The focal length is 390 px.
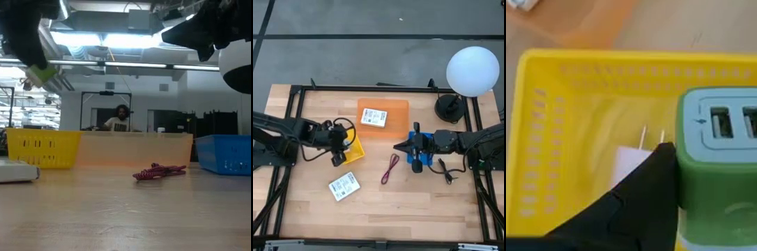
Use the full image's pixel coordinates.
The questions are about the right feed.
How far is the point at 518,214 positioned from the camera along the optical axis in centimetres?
22.4

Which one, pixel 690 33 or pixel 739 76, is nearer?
pixel 739 76

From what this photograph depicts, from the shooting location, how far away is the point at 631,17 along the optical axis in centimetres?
28.3

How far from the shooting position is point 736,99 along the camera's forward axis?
0.105 metres

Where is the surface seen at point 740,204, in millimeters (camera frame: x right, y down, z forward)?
(28, 20, 98)

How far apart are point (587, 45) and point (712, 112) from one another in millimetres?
194

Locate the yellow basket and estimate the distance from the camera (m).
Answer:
[544, 102], 0.245 m

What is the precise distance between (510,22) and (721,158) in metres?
0.246

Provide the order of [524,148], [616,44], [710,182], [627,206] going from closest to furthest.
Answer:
[627,206], [710,182], [524,148], [616,44]

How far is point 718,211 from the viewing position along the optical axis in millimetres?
100

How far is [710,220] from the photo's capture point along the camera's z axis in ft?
0.339

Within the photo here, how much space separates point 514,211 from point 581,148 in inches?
2.59

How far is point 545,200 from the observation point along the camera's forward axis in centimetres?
24.9

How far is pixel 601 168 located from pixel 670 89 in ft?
0.232

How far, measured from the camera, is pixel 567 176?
26.8 centimetres

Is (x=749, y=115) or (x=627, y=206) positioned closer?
(x=627, y=206)

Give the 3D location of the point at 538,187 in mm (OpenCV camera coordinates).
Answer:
(-53, 36, 242)

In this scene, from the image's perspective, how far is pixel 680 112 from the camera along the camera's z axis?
0.346ft
